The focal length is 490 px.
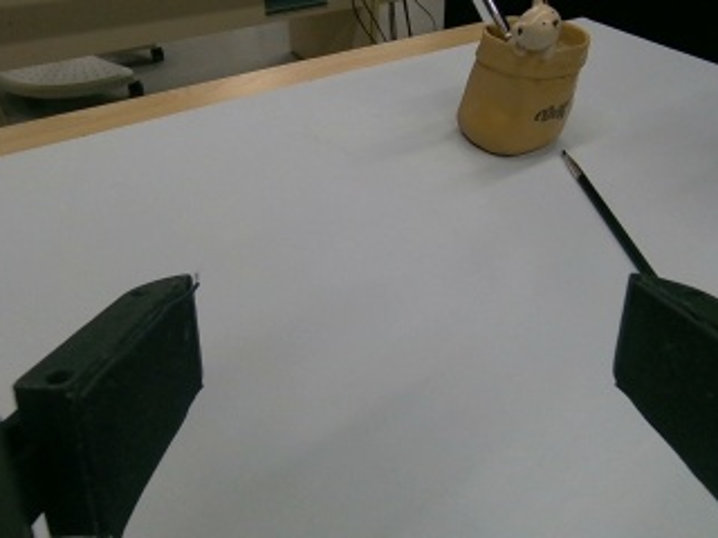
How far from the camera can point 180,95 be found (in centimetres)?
47.5

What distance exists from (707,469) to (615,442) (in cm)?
14.9

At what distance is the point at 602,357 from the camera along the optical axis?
0.234 metres

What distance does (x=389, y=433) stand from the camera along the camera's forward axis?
0.204 meters

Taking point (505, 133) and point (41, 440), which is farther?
point (505, 133)

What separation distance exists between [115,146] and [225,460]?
276 mm

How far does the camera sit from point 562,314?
25.4cm

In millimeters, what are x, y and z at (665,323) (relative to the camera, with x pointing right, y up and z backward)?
(47, -8, -74)

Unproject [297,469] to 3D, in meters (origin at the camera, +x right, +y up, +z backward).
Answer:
(-0.024, -0.079, -0.192)

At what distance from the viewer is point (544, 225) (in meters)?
0.308

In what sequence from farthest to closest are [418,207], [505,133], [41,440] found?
[505,133], [418,207], [41,440]

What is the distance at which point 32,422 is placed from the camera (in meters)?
0.060

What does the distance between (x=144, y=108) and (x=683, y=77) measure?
0.529 metres

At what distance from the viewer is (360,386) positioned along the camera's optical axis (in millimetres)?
220

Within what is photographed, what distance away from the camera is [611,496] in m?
0.187

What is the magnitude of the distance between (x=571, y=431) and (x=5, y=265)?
0.305 meters

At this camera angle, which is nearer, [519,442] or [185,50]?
[519,442]

